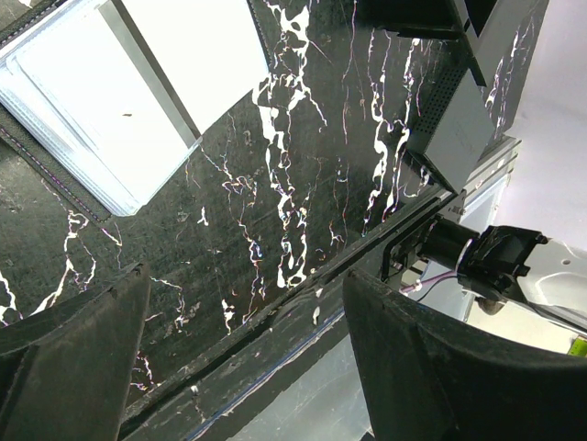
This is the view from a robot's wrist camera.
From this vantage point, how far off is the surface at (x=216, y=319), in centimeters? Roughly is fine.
34 centimeters

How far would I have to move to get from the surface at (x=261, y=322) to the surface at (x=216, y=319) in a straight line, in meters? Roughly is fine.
0.07 meters

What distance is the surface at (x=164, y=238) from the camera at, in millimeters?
263 millimeters

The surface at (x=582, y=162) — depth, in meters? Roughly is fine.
0.68 meters

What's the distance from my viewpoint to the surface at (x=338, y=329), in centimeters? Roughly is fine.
52 centimeters

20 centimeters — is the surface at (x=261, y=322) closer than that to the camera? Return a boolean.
false

